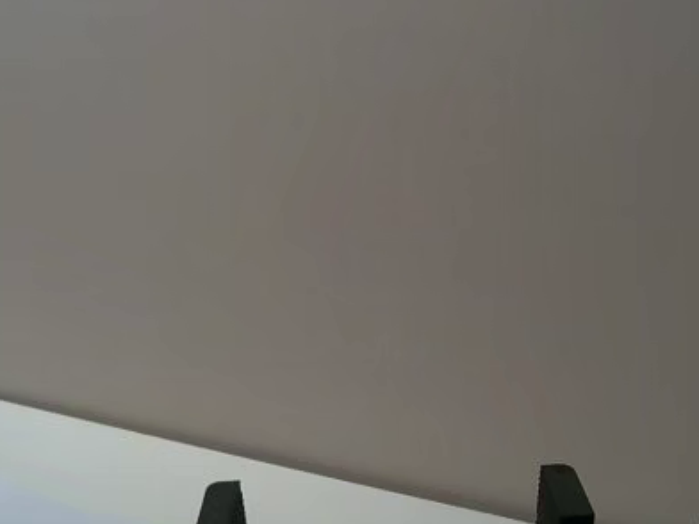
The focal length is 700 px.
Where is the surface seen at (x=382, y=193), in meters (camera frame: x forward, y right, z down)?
(0.412, 0.019, -0.039)

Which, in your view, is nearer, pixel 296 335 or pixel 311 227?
pixel 311 227

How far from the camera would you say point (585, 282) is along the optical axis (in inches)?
15.10

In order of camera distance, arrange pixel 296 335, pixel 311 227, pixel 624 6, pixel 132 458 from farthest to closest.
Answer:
pixel 132 458, pixel 296 335, pixel 311 227, pixel 624 6

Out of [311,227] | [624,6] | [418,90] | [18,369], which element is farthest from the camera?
[18,369]

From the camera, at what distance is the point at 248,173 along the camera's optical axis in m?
0.442

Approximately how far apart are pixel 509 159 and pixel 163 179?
0.227 metres

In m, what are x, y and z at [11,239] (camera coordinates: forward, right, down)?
(0.534, -0.252, -0.016)

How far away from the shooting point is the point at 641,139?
347 millimetres

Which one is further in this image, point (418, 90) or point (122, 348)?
point (122, 348)

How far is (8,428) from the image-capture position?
54.1 cm

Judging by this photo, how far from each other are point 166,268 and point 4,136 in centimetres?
14.7

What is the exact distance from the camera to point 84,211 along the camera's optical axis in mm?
503

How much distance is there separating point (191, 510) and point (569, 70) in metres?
0.350

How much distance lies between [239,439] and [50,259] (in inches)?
7.62

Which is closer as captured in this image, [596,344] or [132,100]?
[596,344]

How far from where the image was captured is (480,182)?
0.387 meters

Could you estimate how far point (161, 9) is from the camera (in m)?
0.423

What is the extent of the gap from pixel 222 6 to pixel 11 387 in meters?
0.362

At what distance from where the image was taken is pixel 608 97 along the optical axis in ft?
1.134

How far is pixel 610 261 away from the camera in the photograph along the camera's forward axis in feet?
1.228

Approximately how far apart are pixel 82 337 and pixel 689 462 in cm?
42.9

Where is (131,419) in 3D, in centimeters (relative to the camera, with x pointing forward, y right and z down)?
(54.2, -16.9, 12.3)
